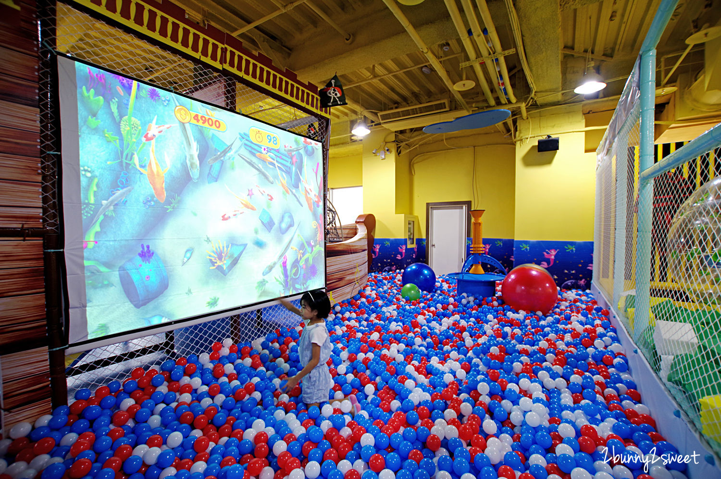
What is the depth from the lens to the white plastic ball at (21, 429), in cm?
160.8
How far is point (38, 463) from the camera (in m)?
1.44
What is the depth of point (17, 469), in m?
1.40
